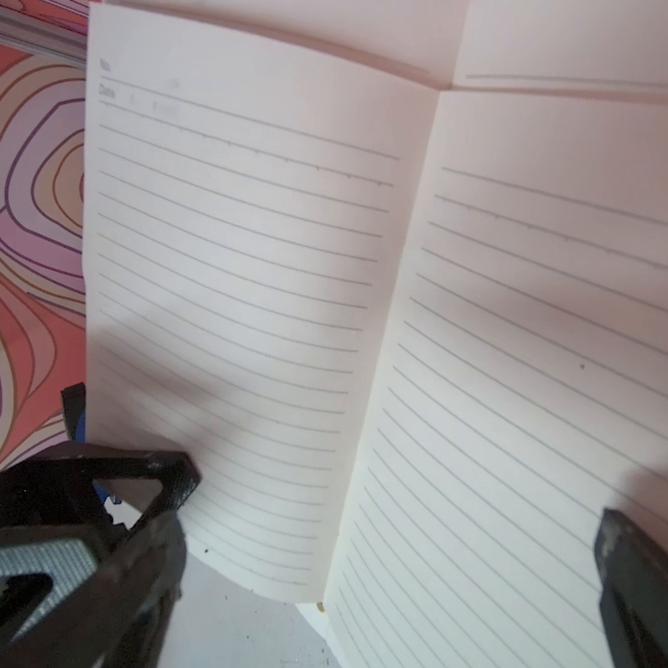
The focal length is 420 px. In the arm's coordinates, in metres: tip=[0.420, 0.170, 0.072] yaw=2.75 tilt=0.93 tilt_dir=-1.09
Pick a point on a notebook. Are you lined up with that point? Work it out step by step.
Notebook: pixel (516, 382)
Going straight down, the gripper lands at: (509, 484)
Offset right in the image ≈ 0.004 m
Offset up in the image ≈ 0.030 m
Image right, in the arm's axes = (cos(yaw), sin(yaw)) = (cos(2.75), sin(2.75)) = (-0.924, 0.382)
Image up, in the arm's axes = (-sin(yaw), cos(yaw)) = (-0.382, -0.924)
Move = offset right · image right + offset up · image up = 0.004 · (-0.924, 0.382) + 0.030 · (-0.382, -0.924) = (-0.015, -0.026) m
New position = tip + move = (0.420, 0.170) + (-0.015, -0.026) = (0.405, 0.144) m
Length of the move = √((-0.015)² + (-0.026)²) = 0.030 m
Lined up (within 0.02 m)? 0.030 ≥ 0.02, so no
